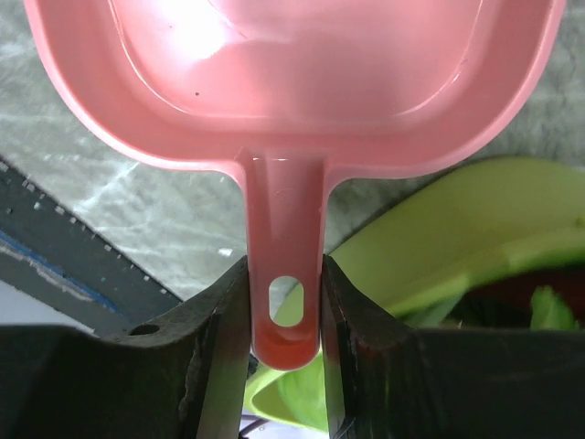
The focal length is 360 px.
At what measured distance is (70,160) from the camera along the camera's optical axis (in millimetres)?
197

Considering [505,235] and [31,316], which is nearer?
[505,235]

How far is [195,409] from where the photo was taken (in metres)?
0.067

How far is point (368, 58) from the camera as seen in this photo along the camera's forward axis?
0.375ft

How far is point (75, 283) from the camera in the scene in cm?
28.9

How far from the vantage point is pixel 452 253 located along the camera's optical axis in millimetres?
138

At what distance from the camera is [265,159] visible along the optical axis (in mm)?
107

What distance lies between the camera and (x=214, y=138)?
0.117 metres

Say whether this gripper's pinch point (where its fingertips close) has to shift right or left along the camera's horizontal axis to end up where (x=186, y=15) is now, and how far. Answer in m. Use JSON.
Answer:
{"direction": "left", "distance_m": 0.030}

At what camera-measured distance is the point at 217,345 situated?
8.0cm

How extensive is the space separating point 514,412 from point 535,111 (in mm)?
175

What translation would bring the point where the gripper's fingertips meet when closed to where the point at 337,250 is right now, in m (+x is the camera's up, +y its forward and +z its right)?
(-0.002, 0.081, 0.030)

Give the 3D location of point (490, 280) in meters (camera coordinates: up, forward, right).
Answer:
(-0.022, 0.124, 0.066)

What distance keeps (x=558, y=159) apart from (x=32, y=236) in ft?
1.073

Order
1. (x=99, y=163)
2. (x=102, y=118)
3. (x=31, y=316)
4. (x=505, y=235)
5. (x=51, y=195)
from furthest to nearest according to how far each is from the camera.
(x=31, y=316), (x=51, y=195), (x=99, y=163), (x=505, y=235), (x=102, y=118)

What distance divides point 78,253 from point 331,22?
0.799 feet

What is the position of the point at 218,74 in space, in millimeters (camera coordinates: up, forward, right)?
(48, 119, -27)

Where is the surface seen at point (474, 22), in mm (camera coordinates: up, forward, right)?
(59, 107, 53)

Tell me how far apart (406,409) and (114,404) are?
3.5 centimetres

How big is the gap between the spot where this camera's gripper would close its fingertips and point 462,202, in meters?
0.083

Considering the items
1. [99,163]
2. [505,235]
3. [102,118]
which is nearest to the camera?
[102,118]

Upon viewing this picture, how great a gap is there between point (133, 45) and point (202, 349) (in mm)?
100

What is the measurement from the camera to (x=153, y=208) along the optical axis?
0.733 feet

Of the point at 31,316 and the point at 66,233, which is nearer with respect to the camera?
the point at 66,233

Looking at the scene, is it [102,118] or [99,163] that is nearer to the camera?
[102,118]

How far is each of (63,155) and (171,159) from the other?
13.0cm

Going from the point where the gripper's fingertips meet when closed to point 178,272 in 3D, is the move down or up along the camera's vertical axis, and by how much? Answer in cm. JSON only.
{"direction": "down", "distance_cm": 2.3}
